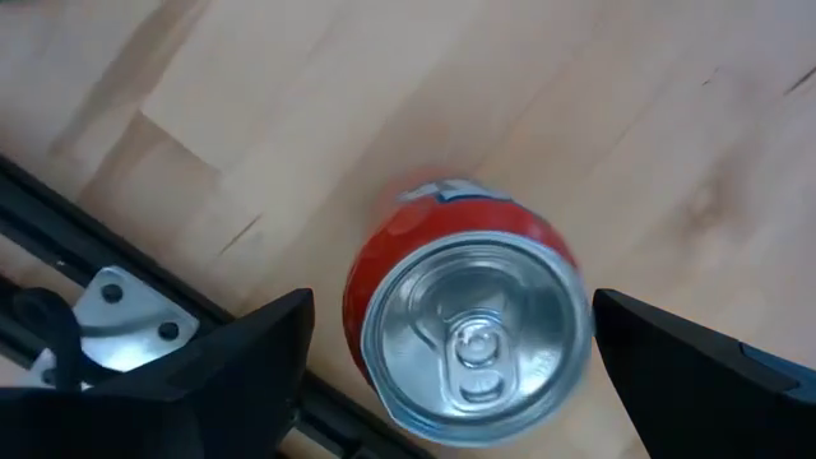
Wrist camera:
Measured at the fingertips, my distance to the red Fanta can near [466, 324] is 0.007 m.
